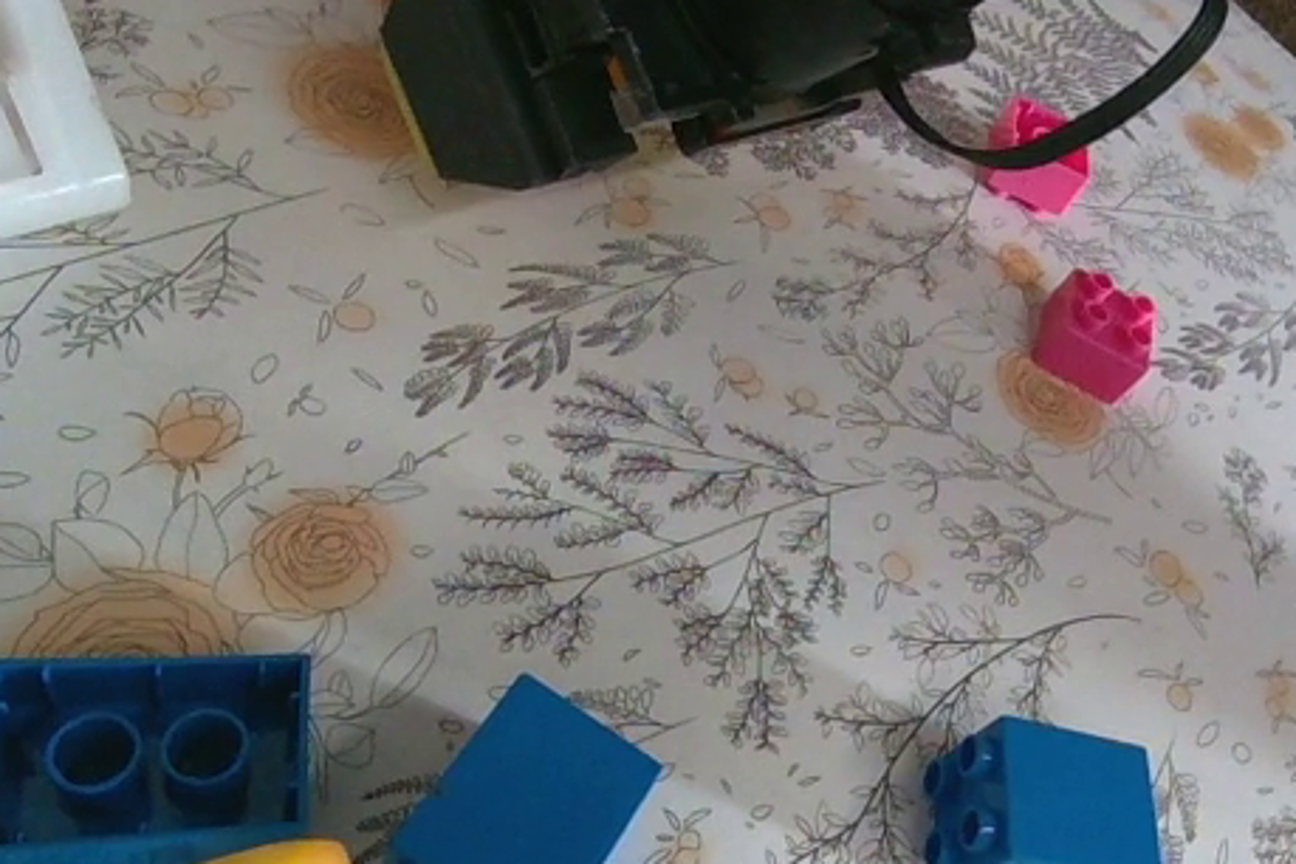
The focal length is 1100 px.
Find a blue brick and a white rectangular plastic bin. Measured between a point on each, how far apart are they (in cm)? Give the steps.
Blue brick: pixel (1043, 808), depth ≈ 22.9 cm
White rectangular plastic bin: pixel (1, 142), depth ≈ 20.8 cm
Gap in the image plane ≈ 24.3 cm
Depth gap = 22.9 - 20.8 = 2.1 cm
Straight-line distance = sqrt(gap in the image plane^2 + depth gap^2) = sqrt(24.3^2 + 2.1^2) = 24.4 cm
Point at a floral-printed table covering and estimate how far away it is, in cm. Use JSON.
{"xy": [698, 441], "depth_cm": 28.5}
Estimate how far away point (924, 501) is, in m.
0.306
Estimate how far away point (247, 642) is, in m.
0.215
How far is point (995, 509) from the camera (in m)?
0.315
